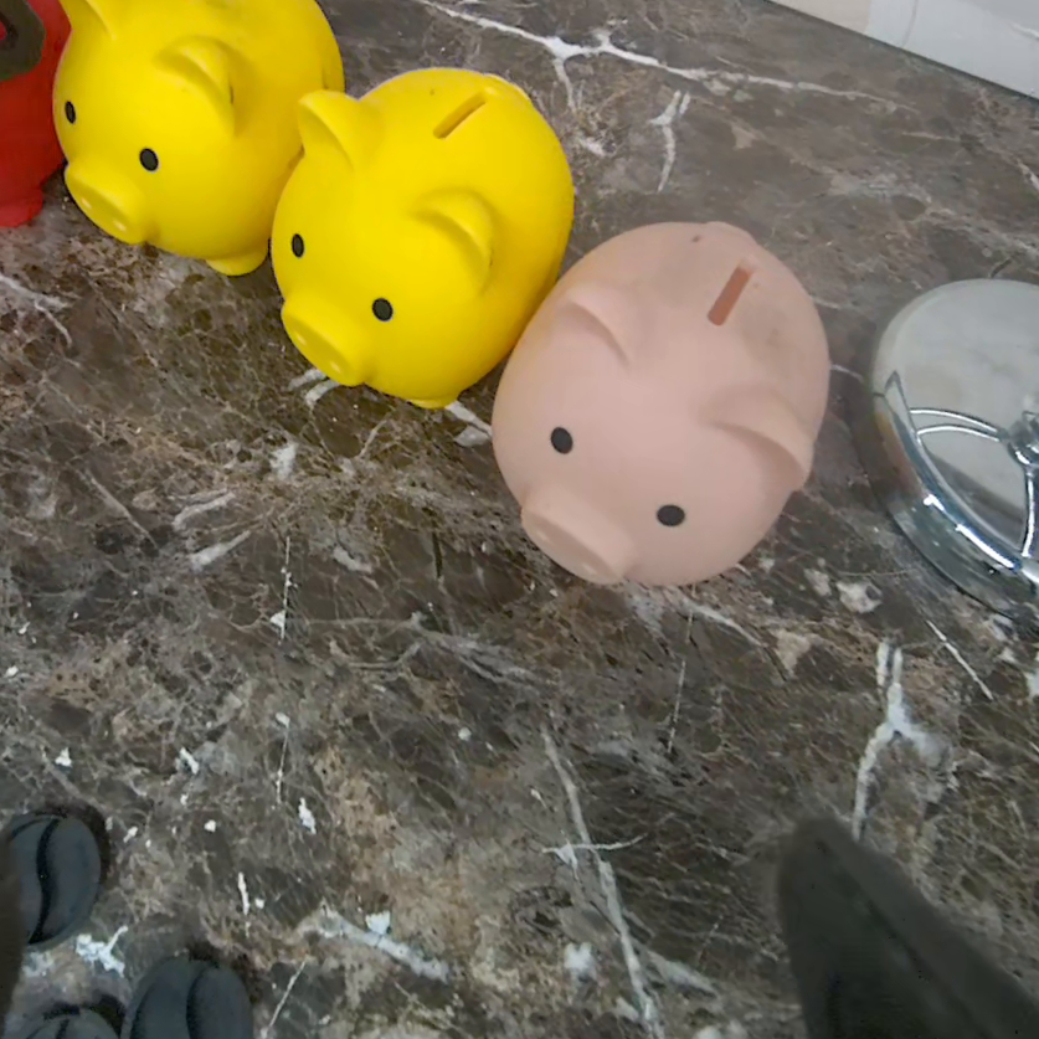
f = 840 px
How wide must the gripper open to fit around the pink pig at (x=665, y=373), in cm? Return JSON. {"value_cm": 8.6}
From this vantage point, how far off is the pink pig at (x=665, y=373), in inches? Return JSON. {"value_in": 9.2}
